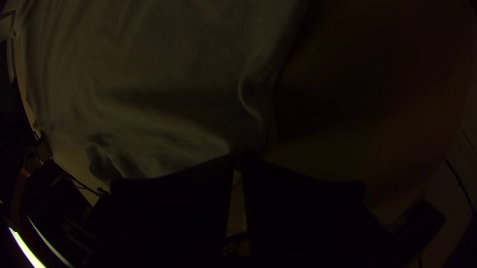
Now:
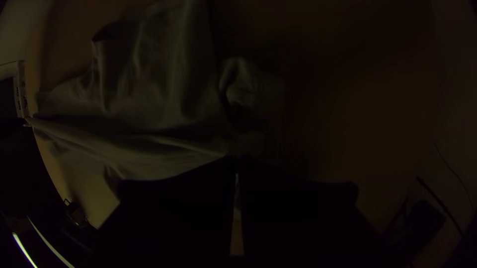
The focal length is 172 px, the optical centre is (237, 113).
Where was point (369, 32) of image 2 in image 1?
out of view
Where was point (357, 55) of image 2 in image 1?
out of view
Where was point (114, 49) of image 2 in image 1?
out of view
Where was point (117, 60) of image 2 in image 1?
out of view
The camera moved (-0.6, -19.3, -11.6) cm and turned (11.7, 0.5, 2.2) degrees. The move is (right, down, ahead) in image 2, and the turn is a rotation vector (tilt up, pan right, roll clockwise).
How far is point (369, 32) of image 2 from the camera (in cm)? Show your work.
Match in image 1: out of view, so can't triangulate
Estimated depth ≈ 11.9 cm
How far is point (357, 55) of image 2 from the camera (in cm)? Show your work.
Match in image 1: out of view, so can't triangulate
Estimated depth ≈ 12.9 cm
